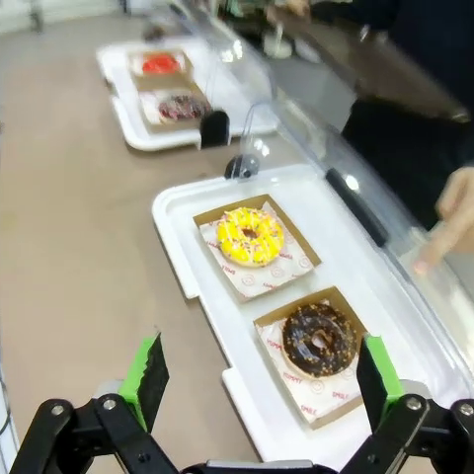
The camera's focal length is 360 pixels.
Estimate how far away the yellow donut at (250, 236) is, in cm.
49.8
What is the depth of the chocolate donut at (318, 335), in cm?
43.6
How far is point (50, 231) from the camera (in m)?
0.465
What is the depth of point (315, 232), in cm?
54.7
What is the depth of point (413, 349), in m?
0.458
